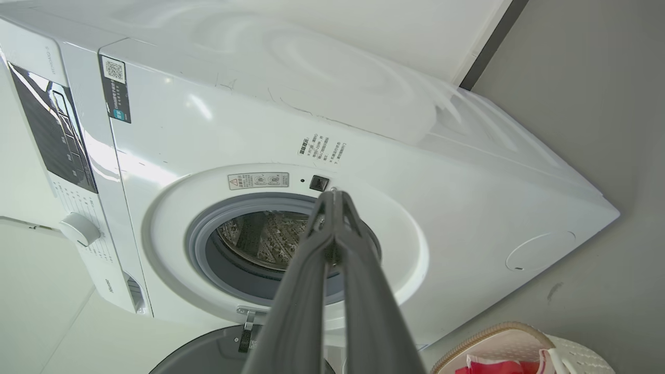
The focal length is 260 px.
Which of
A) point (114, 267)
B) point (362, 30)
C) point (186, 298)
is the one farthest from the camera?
point (362, 30)

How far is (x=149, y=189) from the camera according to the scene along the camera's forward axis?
0.329 m

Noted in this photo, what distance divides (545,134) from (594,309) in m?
0.357

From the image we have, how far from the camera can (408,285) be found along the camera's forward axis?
0.504 meters

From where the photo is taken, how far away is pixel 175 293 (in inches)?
19.92

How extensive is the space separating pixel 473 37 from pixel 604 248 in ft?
2.097

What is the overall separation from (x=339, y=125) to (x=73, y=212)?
1.392ft

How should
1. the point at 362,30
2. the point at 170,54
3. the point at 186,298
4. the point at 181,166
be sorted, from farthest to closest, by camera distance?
1. the point at 362,30
2. the point at 186,298
3. the point at 181,166
4. the point at 170,54

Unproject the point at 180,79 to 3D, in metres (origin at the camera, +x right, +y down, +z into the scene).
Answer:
(-0.143, -0.099, 0.241)

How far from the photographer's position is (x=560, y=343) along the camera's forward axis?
13.04 inches

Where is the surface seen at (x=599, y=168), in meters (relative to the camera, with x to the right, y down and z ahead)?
(0.480, -0.027, 0.434)

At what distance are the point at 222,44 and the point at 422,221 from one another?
36.1 cm

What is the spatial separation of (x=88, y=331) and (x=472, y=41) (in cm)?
161.7

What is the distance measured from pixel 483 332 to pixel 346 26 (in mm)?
792

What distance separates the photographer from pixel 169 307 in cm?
54.5

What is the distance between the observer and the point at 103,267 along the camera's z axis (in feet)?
1.498

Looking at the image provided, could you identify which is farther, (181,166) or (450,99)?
(450,99)

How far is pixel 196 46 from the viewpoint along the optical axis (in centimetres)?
30.0

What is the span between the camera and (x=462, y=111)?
518 millimetres

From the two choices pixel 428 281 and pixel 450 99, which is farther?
pixel 450 99

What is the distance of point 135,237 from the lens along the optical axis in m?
0.391

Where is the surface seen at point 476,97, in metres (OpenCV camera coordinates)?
(0.431, -0.255, 0.748)

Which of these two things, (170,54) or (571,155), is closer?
(170,54)
